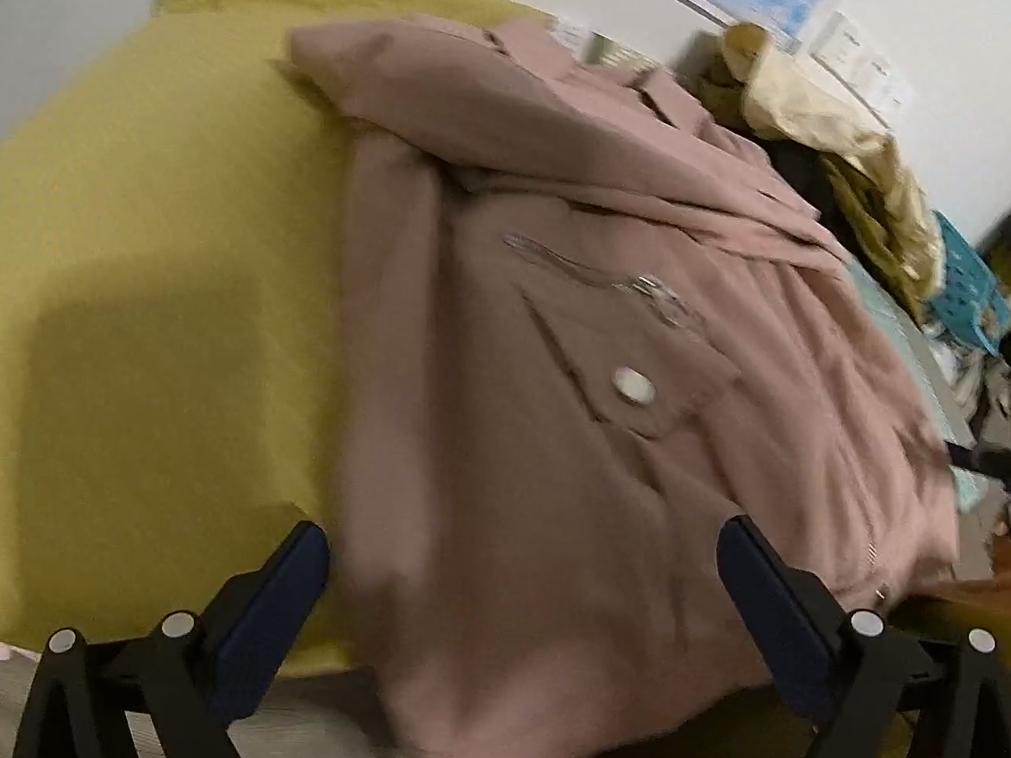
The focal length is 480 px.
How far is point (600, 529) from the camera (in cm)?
13.0
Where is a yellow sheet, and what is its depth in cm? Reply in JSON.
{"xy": [132, 243], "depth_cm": 12.8}
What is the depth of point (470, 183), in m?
0.200
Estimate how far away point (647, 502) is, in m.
0.139
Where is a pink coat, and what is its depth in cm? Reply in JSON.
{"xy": [596, 400], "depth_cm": 15.3}
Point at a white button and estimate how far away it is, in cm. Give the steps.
Pixel: (632, 388)
Opposite edges: (615, 373), (653, 400)
Size in pixels = √((653 − 615)² + (400 − 373)²) = 47 px
Real size ≈ 1.7 cm
Distance from the camera = focal length × real size ÷ size in pixels = 480 × 1.7 ÷ 47 = 17.4 cm
